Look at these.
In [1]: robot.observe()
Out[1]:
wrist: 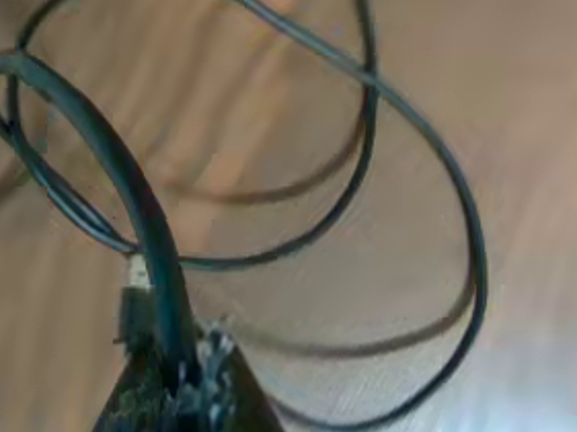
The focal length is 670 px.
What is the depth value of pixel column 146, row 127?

30.2 cm

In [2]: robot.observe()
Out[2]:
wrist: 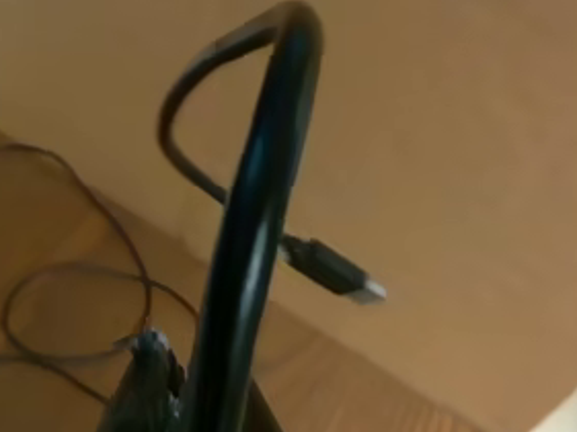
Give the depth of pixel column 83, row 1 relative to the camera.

62.8 cm

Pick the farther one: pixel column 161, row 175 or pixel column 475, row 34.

pixel column 161, row 175

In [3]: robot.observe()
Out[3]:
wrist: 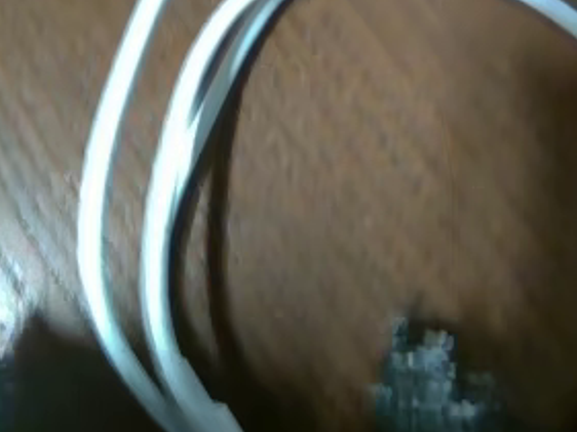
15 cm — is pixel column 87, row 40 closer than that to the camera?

yes

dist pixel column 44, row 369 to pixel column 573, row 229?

8.4 cm

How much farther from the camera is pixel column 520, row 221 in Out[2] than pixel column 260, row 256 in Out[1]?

25.1 cm

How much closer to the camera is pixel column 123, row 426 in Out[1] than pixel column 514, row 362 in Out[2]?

58.6 cm

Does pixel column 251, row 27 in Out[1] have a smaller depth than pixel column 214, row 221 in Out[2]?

yes

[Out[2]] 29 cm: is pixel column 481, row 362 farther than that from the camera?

yes

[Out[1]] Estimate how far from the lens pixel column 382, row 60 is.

31.5 cm

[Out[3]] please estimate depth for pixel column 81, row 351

10.1 cm

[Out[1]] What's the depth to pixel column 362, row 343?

31.0 cm

